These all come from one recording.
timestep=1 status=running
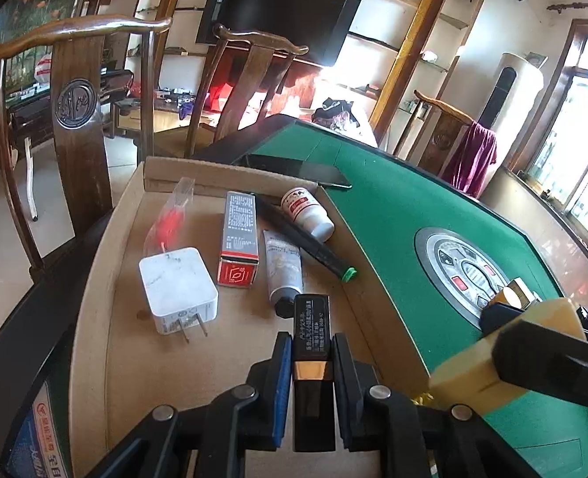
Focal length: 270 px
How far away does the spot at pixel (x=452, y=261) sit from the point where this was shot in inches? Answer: 13.9 in
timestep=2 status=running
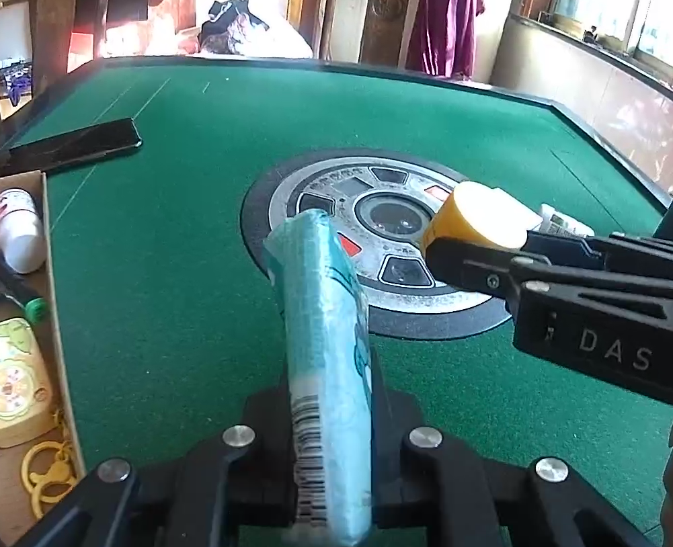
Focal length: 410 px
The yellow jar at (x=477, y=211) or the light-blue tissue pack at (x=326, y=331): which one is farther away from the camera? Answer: The yellow jar
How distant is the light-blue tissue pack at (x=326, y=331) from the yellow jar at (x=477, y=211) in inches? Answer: 4.5 in
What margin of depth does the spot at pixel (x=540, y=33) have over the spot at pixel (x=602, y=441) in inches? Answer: 53.6 in
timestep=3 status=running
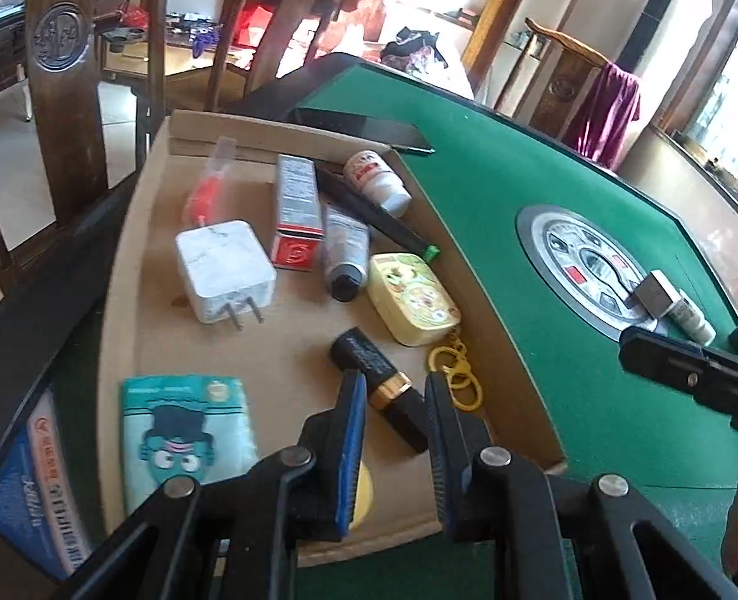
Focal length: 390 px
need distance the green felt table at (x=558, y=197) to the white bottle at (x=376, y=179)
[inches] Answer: 13.2 in
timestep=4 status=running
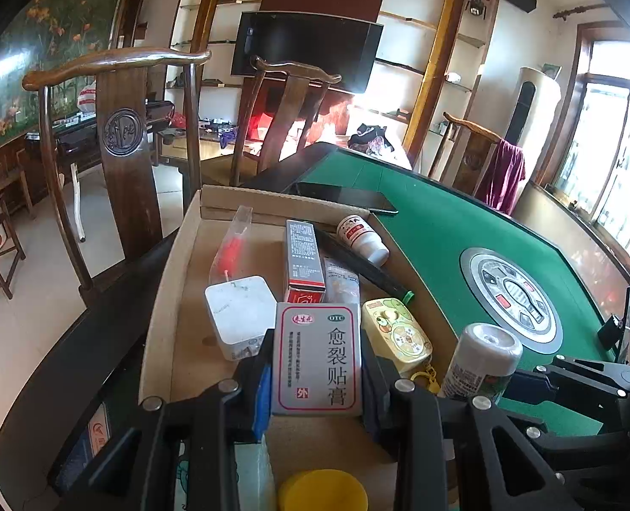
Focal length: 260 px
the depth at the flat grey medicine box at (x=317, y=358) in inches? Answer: 3.7 in
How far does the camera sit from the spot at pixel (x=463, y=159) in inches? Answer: 45.7 in
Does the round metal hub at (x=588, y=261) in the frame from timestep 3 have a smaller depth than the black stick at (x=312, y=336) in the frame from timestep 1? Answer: Nope
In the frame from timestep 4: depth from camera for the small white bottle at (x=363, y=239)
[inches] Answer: 10.5 in
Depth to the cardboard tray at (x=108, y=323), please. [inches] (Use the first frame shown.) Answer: 5.6 in
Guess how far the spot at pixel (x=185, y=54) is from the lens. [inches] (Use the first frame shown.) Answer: 79.8 in
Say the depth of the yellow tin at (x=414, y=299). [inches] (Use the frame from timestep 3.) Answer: 9.3 in
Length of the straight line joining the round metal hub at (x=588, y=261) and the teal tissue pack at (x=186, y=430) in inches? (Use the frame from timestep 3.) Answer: 16.7 in
